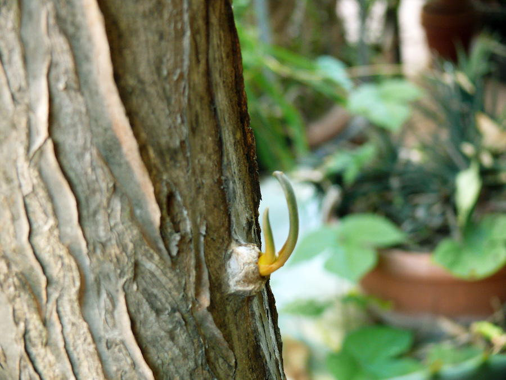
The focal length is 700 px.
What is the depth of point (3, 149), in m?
0.350
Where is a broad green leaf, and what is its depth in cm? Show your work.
Location: (376, 344)
Endpoints: (342, 347), (412, 340)
Apparent size = sqrt((412 - 342)^2 + (347 - 340)^2) = 70 px
Real size ≈ 7.2 cm
Distance = focal length * real size / apparent size = 700 * 7.2 / 70 = 72.0 cm
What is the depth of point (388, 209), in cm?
81.6
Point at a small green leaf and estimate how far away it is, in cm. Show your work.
Location: (384, 102)
Endpoints: (347, 104), (419, 96)
Apparent size = sqrt((419 - 347)^2 + (104 - 96)^2) = 72 px
Real size ≈ 7.8 cm
Distance = focal length * real size / apparent size = 700 * 7.8 / 72 = 75.8 cm
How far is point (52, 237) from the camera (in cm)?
35.9
